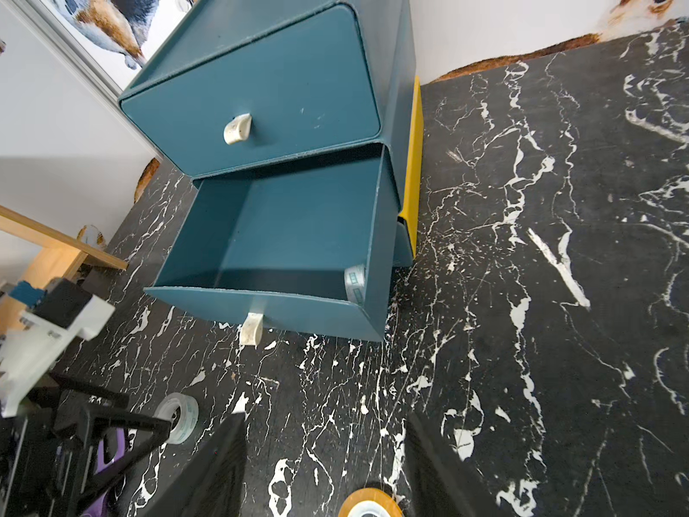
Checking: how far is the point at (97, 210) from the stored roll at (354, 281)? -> 722 millimeters
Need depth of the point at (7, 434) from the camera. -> 189 millimeters
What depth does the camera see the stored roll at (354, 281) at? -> 188 millimeters
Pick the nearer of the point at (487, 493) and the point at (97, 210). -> The point at (487, 493)
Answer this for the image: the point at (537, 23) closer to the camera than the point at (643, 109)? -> No
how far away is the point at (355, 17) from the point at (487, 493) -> 175 millimeters
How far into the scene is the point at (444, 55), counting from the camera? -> 454 millimeters
